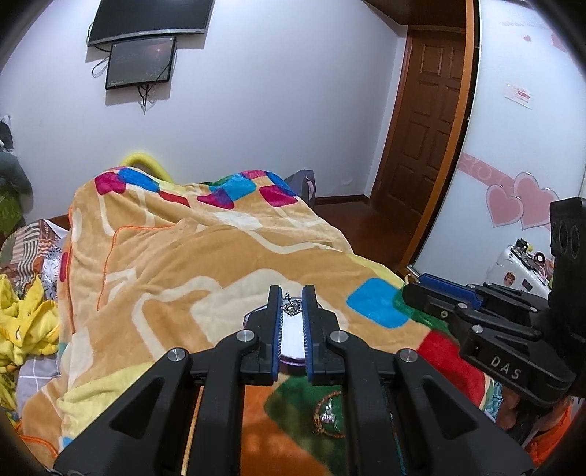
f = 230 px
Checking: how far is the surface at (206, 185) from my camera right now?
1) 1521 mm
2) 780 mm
2)

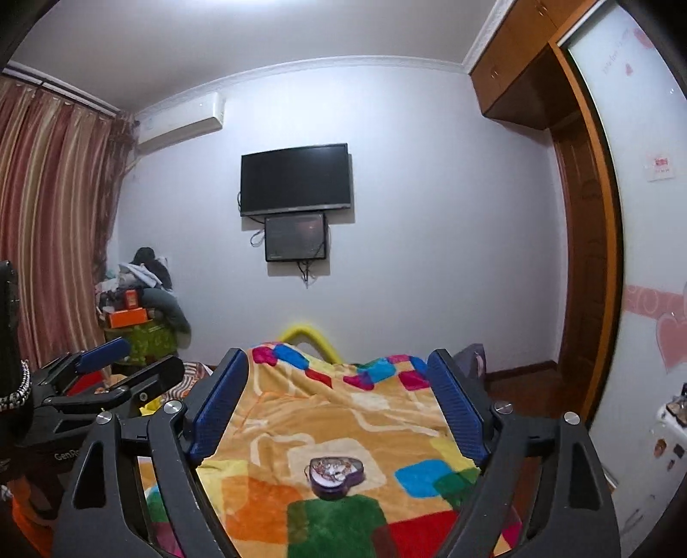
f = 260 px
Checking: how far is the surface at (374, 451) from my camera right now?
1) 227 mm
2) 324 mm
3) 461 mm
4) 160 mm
3)

